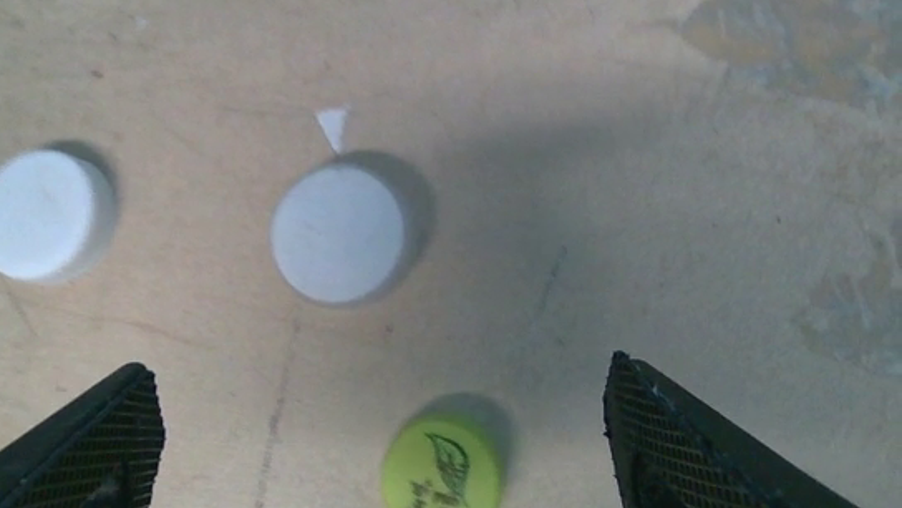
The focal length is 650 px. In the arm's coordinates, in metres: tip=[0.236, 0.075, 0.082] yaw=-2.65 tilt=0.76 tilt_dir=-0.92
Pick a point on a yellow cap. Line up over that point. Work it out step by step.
Yellow cap: at (441, 483)
Going straight down, the gripper lands at: (429, 375)
Error right in the image ≈ 0.003 m
Error up in the image ≈ -0.024 m
Image right, in the arm's axes = (cos(yaw), sin(yaw)) = (cos(-2.65), sin(-2.65)) = (-0.882, -0.472)
Image up, in the arm's axes = (-sin(yaw), cos(yaw)) = (0.472, -0.882)
Move = error right × image right + error up × image up = 0.003 × (-0.882, -0.472) + (-0.024) × (0.472, -0.882) = (-0.014, 0.020) m
New position = tip + move = (0.236, 0.075) + (-0.014, 0.020) = (0.222, 0.095) m
Length of the move = √((-0.014)² + 0.020²) = 0.024 m
Lined up already (within 0.02 m)? 0.024 ≥ 0.02, so no
